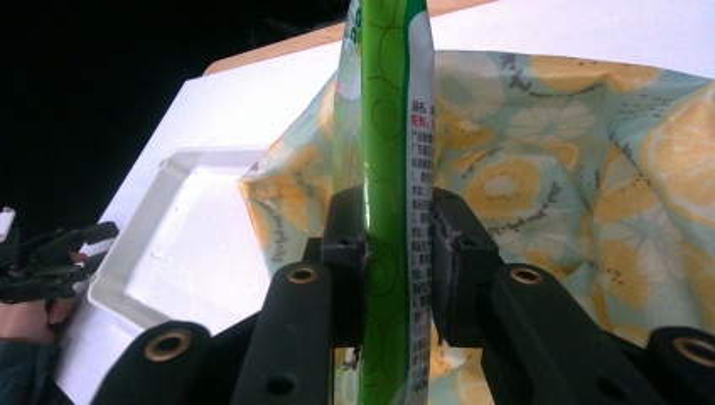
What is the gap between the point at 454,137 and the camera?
281 mm

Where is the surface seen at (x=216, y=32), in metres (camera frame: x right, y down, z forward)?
(-0.563, -0.680, 1.463)

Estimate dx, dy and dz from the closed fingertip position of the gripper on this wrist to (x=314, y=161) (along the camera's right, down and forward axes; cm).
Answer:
(-3.5, -3.2, 11.4)

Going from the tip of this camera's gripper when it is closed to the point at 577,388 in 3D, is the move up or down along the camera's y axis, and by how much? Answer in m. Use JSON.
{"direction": "down", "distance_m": 0.017}

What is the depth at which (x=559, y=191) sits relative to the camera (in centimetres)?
21.8

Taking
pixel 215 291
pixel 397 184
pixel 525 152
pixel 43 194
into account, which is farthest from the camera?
pixel 43 194

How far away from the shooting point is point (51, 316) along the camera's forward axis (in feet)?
1.583

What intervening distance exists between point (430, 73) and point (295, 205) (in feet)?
0.541

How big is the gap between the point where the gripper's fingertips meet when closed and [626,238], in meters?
0.114

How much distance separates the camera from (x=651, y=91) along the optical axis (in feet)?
0.458

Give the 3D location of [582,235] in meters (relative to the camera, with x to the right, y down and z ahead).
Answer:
(0.121, 0.018, 0.196)

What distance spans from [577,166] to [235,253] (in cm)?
31.7

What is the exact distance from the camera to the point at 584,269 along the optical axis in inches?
7.07

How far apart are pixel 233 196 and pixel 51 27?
102.8 centimetres

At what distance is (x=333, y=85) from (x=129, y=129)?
122.2 cm

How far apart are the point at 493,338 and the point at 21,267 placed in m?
0.580

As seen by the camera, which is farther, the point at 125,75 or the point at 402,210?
the point at 125,75

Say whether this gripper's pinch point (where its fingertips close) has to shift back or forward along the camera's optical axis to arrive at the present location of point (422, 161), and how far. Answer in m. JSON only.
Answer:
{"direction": "back", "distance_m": 0.025}

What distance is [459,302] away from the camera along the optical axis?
7.9 centimetres

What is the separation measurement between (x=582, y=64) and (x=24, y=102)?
1.283 meters

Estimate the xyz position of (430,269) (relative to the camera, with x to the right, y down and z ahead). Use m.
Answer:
(0.018, 0.016, 0.089)

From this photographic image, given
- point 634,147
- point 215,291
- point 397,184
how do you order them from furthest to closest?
point 215,291, point 634,147, point 397,184

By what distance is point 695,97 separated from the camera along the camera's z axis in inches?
5.40

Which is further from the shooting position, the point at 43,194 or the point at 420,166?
the point at 43,194

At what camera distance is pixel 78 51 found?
106.6cm

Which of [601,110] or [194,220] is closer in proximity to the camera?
[601,110]

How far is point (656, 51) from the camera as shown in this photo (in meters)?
0.255
